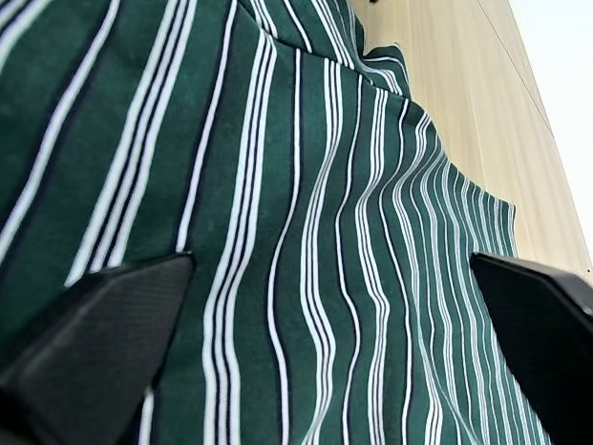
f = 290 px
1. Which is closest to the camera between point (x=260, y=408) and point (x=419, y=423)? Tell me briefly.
Point (x=260, y=408) is closest.
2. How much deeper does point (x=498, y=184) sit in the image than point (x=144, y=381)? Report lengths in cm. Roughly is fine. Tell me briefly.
Roughly 29 centimetres farther from the camera.
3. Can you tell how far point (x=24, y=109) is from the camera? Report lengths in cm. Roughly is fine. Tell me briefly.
8 centimetres from the camera.
